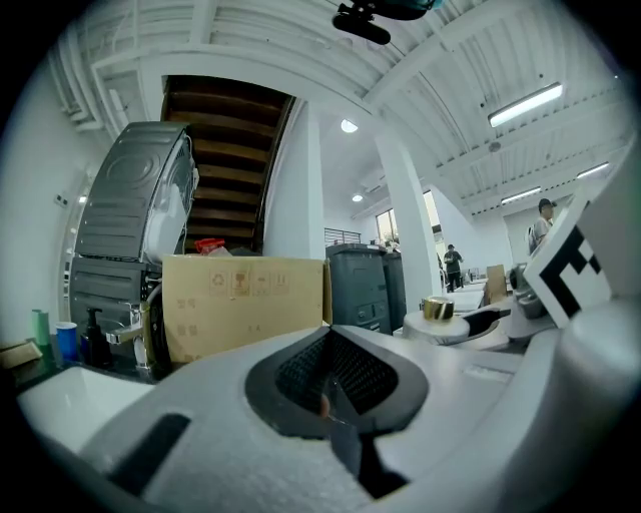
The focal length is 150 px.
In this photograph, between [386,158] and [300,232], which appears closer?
[300,232]

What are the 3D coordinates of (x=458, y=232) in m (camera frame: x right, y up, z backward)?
(4.927, 0.792, -4.503)

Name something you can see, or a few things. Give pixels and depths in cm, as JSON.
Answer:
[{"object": "cardboard box", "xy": [246, 300], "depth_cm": 40.1}]

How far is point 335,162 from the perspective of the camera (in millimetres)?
4538

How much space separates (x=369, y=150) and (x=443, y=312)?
17.347ft

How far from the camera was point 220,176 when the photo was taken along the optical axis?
1.372 meters

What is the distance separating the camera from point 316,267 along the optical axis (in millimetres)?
549

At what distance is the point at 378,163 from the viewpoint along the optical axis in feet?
15.209

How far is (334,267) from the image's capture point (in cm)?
103.3

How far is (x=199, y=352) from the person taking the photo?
1.011 ft

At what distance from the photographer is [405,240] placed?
3.895 feet

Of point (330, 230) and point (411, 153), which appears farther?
point (330, 230)

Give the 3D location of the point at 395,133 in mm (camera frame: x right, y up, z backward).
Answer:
(757, 1308, -1291)

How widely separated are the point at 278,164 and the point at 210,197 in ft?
3.048

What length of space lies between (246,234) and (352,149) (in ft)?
13.235

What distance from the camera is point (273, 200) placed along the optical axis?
1.755 metres

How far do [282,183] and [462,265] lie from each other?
20.178 feet

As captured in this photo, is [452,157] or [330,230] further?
[330,230]
